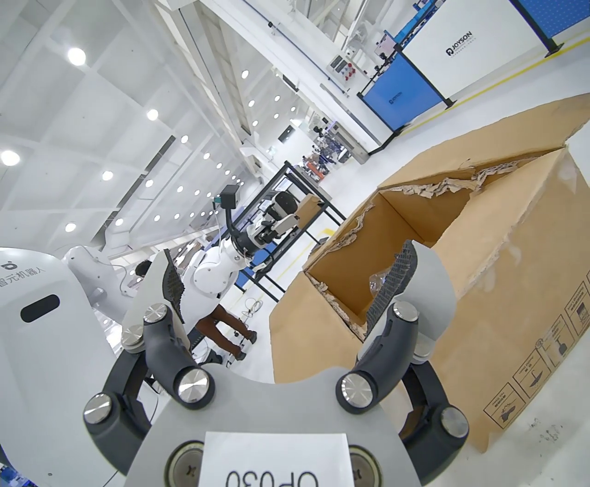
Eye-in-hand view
> Which of the two, pixel 287,207 or pixel 240,323, is further from the camera?
Pixel 240,323
> Which of the two, pixel 490,47 or pixel 232,252, is further from the camera?
Pixel 490,47
> Between pixel 240,323 and pixel 232,252, how far is it? [m]
2.50 meters
